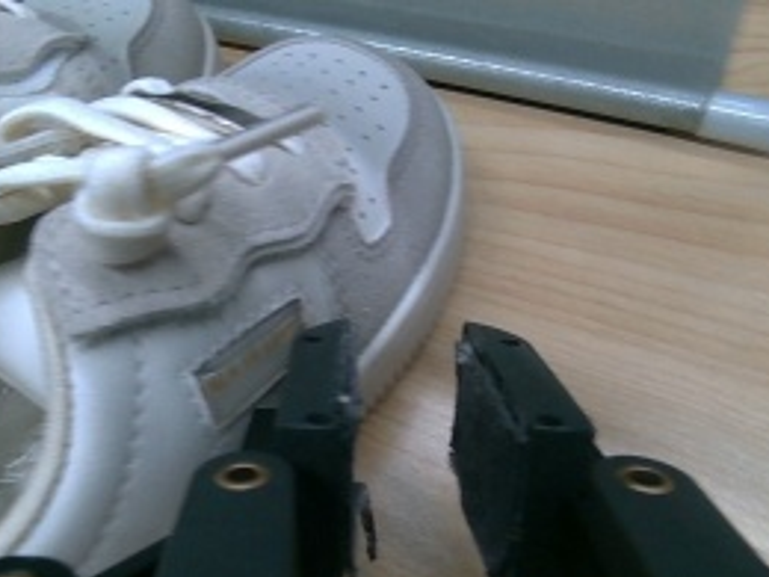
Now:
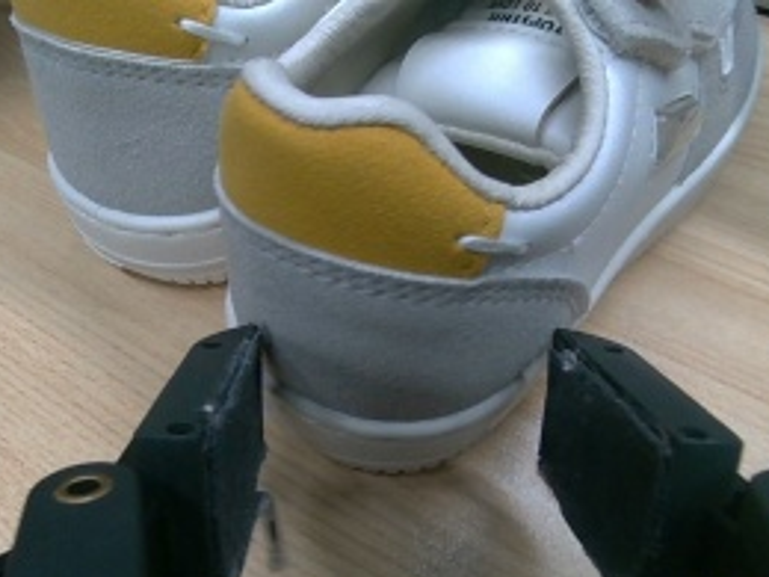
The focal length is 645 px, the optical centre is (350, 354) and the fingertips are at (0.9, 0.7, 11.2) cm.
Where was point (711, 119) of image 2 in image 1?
[361, 297]
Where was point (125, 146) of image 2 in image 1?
out of view
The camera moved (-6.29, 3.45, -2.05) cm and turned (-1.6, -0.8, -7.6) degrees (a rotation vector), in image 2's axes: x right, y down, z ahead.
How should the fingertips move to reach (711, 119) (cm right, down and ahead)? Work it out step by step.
Same point in image 1: (361, 297)
Lens distortion: small
With the camera's turn undone = (361, 297) rotated by (1.6, 0.8, 7.6) degrees = (379, 281)
Parallax in x = 379 - 711 = -332 px
Pixels from centre = 379 - 350 = 29 px
Depth = (focal length * move right - pixels from centre * move ahead) / parallax = (645 * (-6.29) - 29 * (-2.05)) / (-332) = (-4057.05 - (-59.45)) / (-332) = -3997.6 / (-332) = 12.0 cm
Right of the camera = (x - centre x) * depth / focal length = (711 - 350) * 12.0 / 645 = 6.7 cm
Down from the camera = (y - centre y) * depth / focal length = (119 - 354) * 12.0 / 645 = -4.4 cm
Offset = (right, down, depth) - fingertips = (6.7, -4.4, 12.0) - (0.9, 0.7, 11.2) = (5.8, -5.1, 0.8) cm
Is that point where the fingertips would close? no
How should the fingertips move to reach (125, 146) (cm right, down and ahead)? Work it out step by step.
Same point in image 1: out of view, so can't triangulate
Depth: about 12.5 cm
Right of the camera = (x - centre x) * depth / focal length = (125 - 350) * 12.5 / 645 = -4.4 cm
Down from the camera = (y - centre y) * depth / focal length = (146 - 354) * 12.5 / 645 = -4.0 cm
Offset = (right, down, depth) - fingertips = (-4.4, -4.0, 12.5) - (0.9, 0.7, 11.2) = (-5.3, -4.7, 1.3) cm
Is that point where the fingertips would close? no
